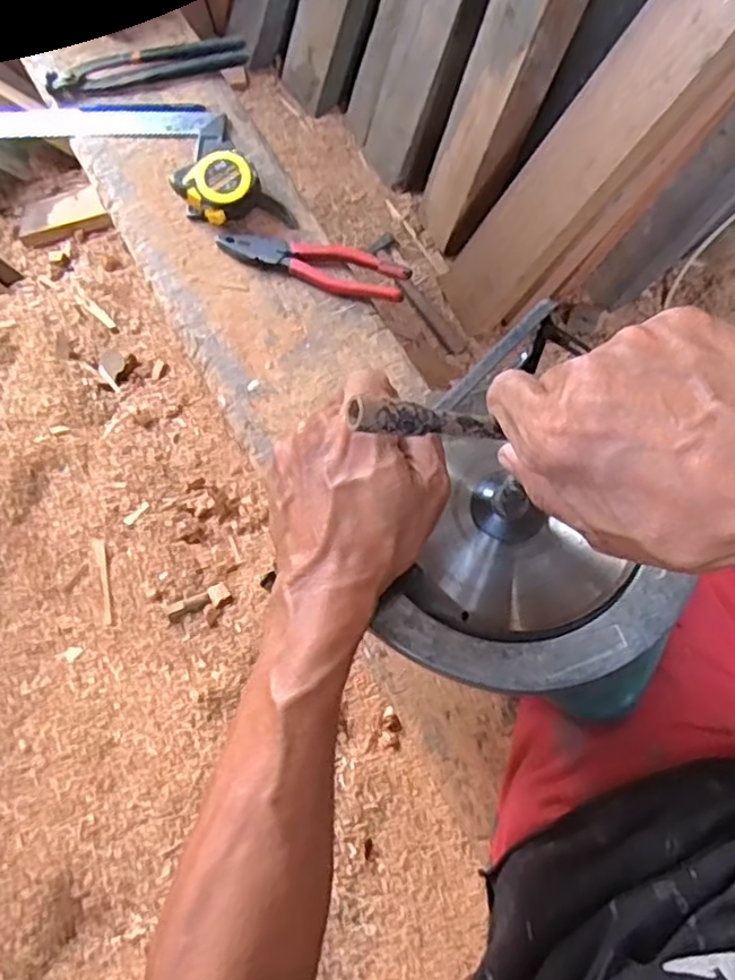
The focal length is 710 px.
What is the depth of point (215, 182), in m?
0.690
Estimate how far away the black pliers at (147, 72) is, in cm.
77.9
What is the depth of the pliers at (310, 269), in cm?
69.9
